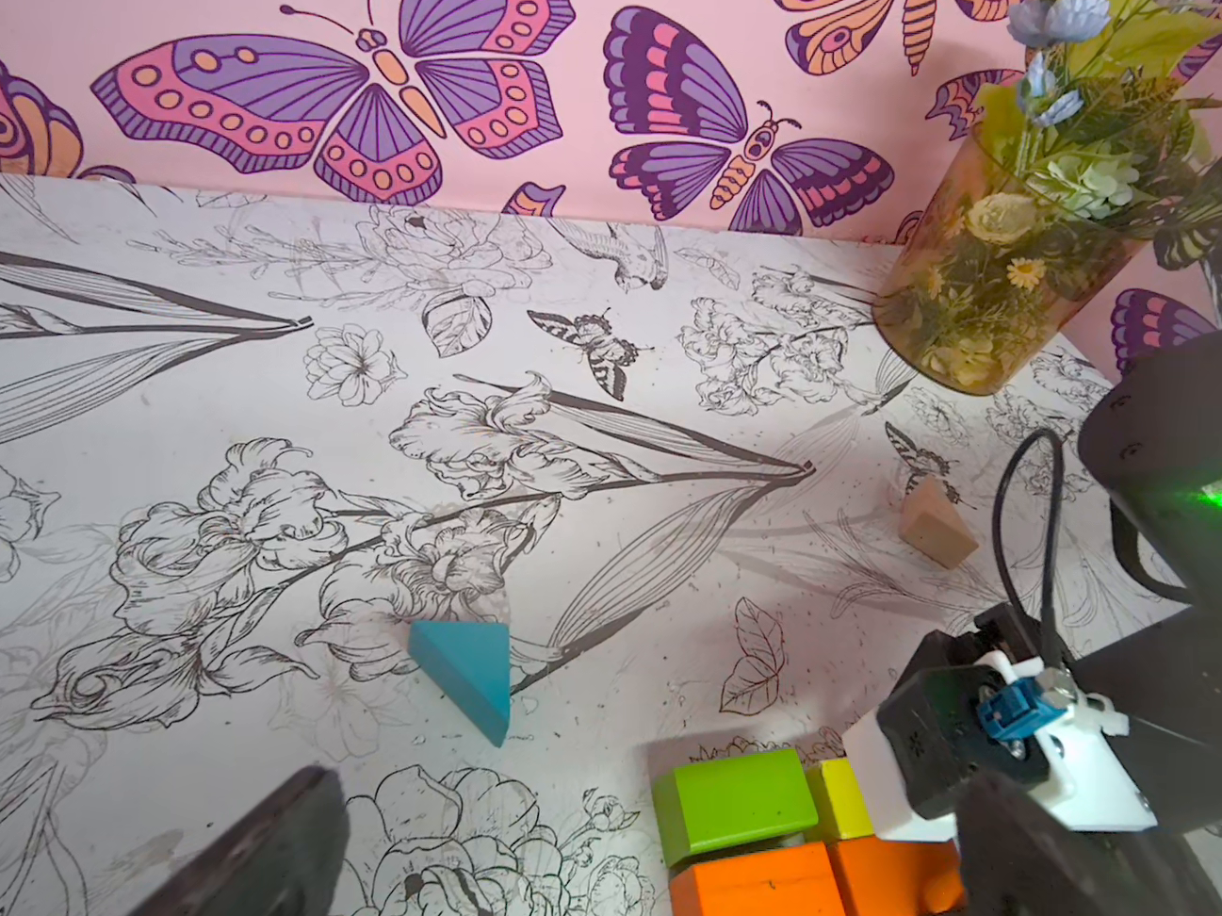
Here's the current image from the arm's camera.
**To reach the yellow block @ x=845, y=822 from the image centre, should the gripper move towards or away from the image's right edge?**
towards

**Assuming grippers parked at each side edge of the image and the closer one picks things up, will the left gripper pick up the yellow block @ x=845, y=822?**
no

